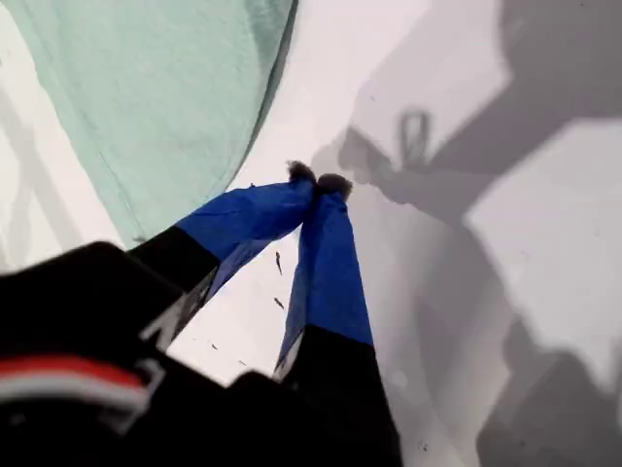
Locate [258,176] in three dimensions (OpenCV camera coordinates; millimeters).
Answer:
(-20, -23, 194)

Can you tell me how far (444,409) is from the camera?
0.164 m

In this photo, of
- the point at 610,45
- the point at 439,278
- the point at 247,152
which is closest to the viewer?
the point at 610,45

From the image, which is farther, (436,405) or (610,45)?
(436,405)

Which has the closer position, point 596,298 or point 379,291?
point 596,298

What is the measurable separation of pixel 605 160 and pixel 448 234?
1.81 inches

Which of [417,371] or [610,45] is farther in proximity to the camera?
[417,371]

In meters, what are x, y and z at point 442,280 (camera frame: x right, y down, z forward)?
(0.043, 0.015, 0.152)

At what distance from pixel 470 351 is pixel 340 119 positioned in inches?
3.43

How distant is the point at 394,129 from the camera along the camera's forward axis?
5.92 inches

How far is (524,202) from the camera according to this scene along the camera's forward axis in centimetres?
13.0

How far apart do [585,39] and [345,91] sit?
2.77 inches

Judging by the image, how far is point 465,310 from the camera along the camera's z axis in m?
0.149

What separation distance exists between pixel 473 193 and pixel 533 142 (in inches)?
0.83

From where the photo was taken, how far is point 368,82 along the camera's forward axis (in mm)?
152

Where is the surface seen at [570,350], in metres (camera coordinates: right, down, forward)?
(0.072, 0.032, 0.132)

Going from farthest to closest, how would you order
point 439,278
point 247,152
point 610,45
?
1. point 247,152
2. point 439,278
3. point 610,45

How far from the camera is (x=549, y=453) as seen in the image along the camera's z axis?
0.143 m

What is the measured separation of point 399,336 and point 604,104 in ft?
0.309

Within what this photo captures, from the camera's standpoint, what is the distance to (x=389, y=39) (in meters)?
0.143

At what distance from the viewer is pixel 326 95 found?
16.4 centimetres

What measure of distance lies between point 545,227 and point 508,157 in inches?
0.83

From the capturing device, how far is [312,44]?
162 millimetres
